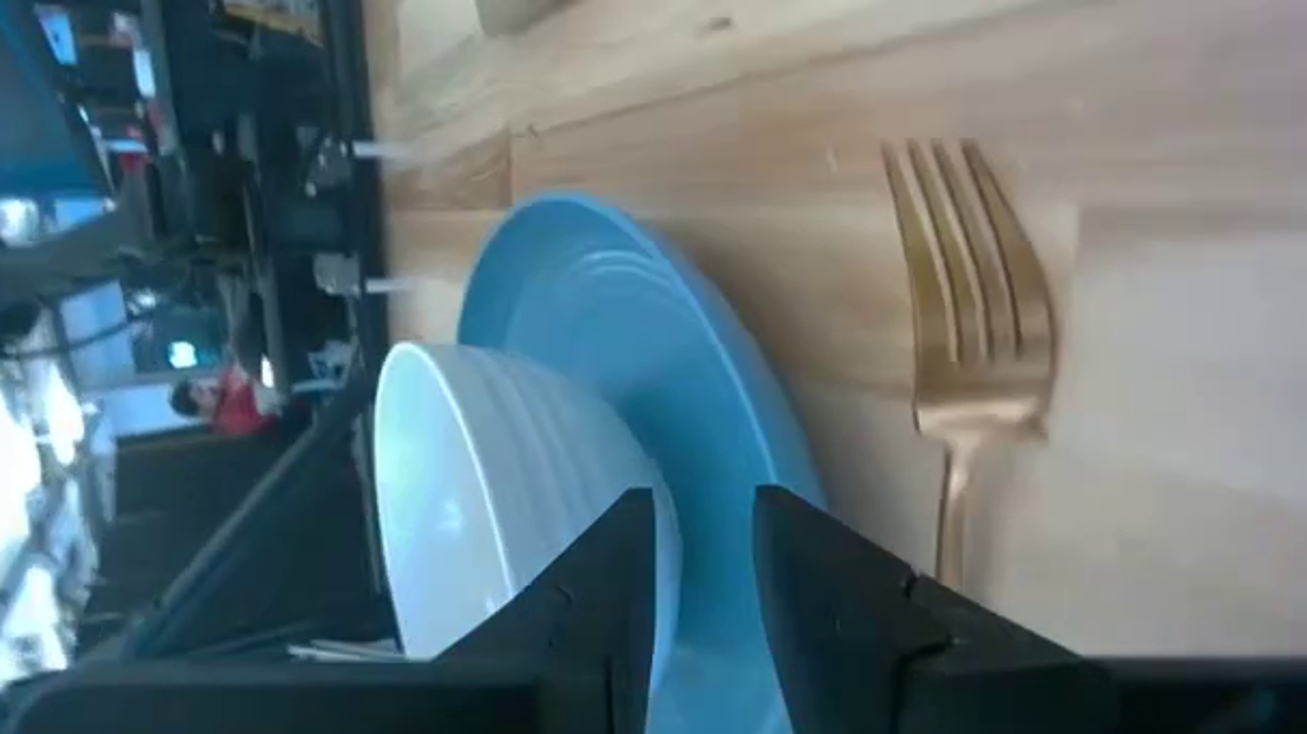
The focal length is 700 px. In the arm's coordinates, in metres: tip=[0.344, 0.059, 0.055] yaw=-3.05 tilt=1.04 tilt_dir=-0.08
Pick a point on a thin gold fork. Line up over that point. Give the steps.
Thin gold fork: at (982, 302)
Spot straight below the gripper: (983, 441)
Offset right in the image ≈ -0.002 m
Offset up in the image ≈ 0.028 m
Image right, in the arm's axes = (cos(yaw), sin(yaw)) = (cos(-3.05), sin(-3.05)) = (-0.996, -0.091)
Image up, in the arm's axes = (-sin(yaw), cos(yaw)) = (0.091, -0.996)
Move = offset right * image right + offset up * image up = -0.002 * (-0.996, -0.091) + 0.028 * (0.091, -0.996) = (0.005, -0.028) m
Target = tip + move = (0.344, 0.059) + (0.005, -0.028) = (0.349, 0.031) m
Length of the move = sqrt(0.005^2 + (-0.028)^2) = 0.028 m
Lined up to begin with (within 0.02 m)? 0.028 >= 0.02, so no
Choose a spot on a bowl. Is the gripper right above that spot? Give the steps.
Bowl: at (509, 459)
Spot straight below the gripper: (983, 441)
Offset right in the image ≈ -0.075 m
Offset up in the image ≈ -0.013 m
Image right, in the arm's axes = (cos(yaw), sin(yaw)) = (cos(-3.05), sin(-3.05)) = (-0.996, -0.091)
Image up, in the arm's axes = (-sin(yaw), cos(yaw)) = (0.091, -0.996)
Move = offset right * image right + offset up * image up = -0.075 * (-0.996, -0.091) + (-0.013) * (0.091, -0.996) = (0.074, 0.020) m
Target = tip + move = (0.344, 0.059) + (0.074, 0.020) = (0.418, 0.079) m
Length of the move = sqrt(0.074^2 + 0.020^2) = 0.077 m
Lined up (within 0.02 m)? 0.077 >= 0.02, so no
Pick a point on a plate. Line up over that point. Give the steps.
Plate: at (588, 300)
Spot straight below the gripper: (983, 441)
Offset right in the image ≈ -0.159 m
Offset up in the image ≈ 0.018 m
Image right, in the arm's axes = (cos(yaw), sin(yaw)) = (cos(-3.05), sin(-3.05)) = (-0.996, -0.091)
Image up, in the arm's axes = (-sin(yaw), cos(yaw)) = (0.091, -0.996)
Move = offset right * image right + offset up * image up = -0.159 * (-0.996, -0.091) + 0.018 * (0.091, -0.996) = (0.160, -0.003) m
Target = tip + move = (0.344, 0.059) + (0.160, -0.003) = (0.504, 0.056) m
Length of the move = sqrt(0.160^2 + (-0.003)^2) = 0.160 m
Lined up to begin with (within 0.02 m)? 0.160 >= 0.02, so no
